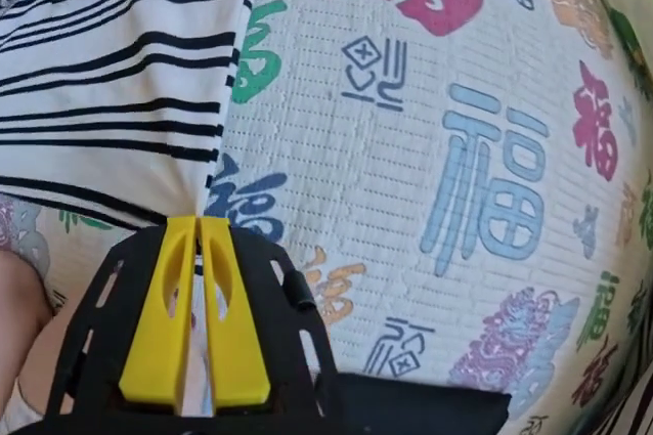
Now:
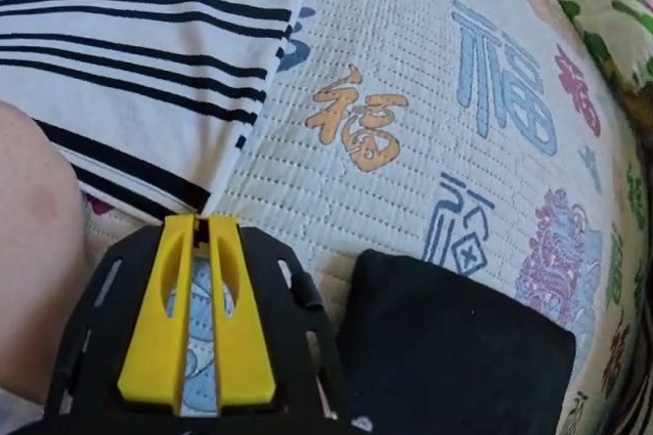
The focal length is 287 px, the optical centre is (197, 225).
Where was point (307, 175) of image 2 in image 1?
hidden
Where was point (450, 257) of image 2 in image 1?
[387, 367]
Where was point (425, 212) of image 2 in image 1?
[368, 345]
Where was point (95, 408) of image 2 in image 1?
on the gripper
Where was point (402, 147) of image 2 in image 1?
[355, 306]
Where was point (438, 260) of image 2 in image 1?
[377, 370]
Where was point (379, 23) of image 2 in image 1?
[350, 178]
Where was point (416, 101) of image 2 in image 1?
[373, 265]
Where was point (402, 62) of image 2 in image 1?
[368, 225]
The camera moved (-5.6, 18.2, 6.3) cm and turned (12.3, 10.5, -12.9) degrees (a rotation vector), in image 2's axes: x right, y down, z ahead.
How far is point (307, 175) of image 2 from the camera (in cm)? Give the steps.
In image 1: hidden, so can't triangulate
Depth ≈ 15.3 cm
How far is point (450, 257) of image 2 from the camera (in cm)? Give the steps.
In image 1: (387, 367)
Lens distortion: too large to triangulate
Depth ≈ 13.2 cm
